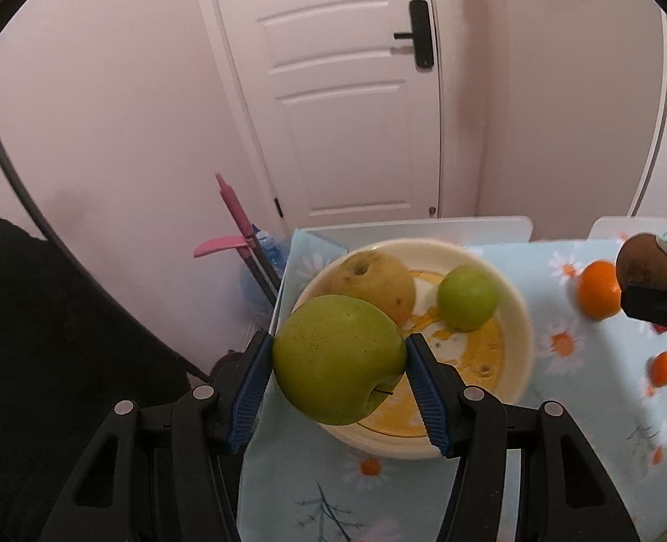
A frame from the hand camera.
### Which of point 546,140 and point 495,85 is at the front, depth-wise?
Of point 546,140 and point 495,85, the lower depth value goes to point 546,140.

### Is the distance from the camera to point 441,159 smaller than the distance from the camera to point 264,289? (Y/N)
N

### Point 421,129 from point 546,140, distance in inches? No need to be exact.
The direct distance between point 421,129 and point 546,140 works out to 20 in.

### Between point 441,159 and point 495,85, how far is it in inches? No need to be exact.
The direct distance between point 495,85 and point 441,159 works out to 15 in.

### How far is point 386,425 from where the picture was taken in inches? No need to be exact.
From the lens, point 386,425 is about 7 in away.

